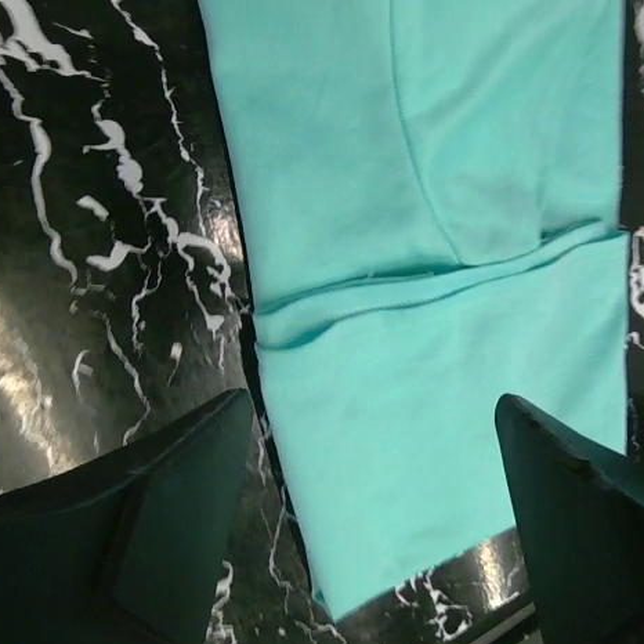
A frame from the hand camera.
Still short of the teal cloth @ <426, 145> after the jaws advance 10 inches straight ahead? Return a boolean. false
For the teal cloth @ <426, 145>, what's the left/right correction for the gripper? right 0.9 inches
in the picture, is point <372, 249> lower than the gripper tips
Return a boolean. false
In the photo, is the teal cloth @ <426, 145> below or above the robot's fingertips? above
